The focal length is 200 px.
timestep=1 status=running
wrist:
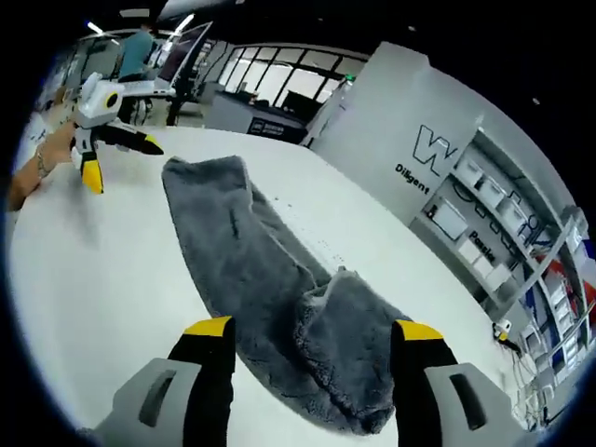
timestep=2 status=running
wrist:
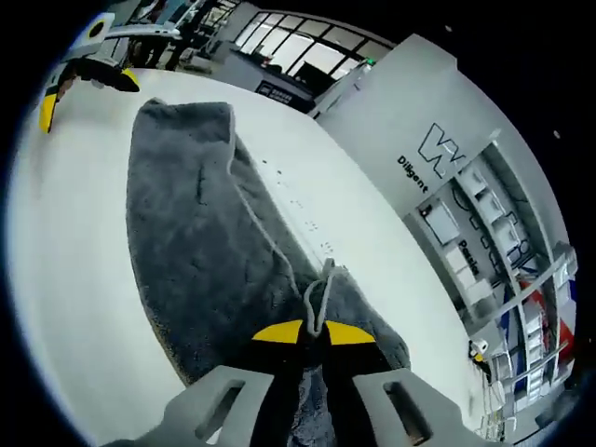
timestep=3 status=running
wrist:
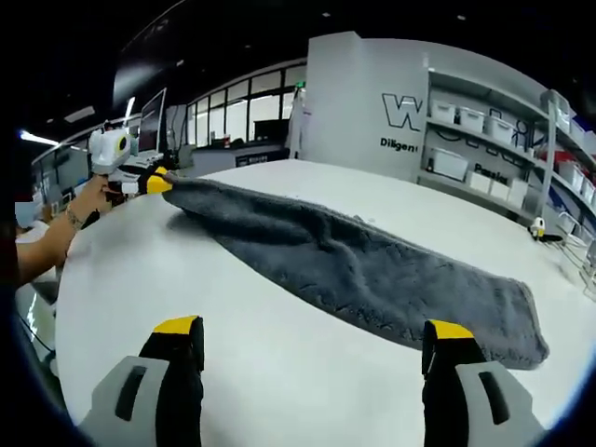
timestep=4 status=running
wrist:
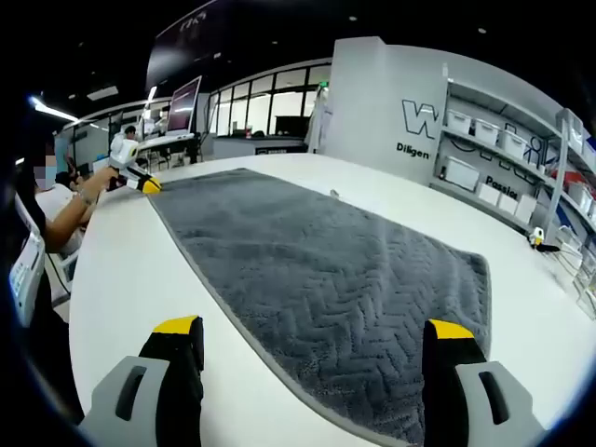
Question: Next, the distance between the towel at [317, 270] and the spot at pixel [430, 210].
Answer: 0.46 m

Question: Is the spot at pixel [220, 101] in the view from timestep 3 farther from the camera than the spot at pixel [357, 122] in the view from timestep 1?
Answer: Yes

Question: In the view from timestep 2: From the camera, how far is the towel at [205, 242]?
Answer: 0.16 m

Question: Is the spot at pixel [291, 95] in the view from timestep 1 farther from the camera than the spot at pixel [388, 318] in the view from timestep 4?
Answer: Yes

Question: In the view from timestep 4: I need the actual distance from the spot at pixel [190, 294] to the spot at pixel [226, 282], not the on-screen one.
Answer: 0.04 m

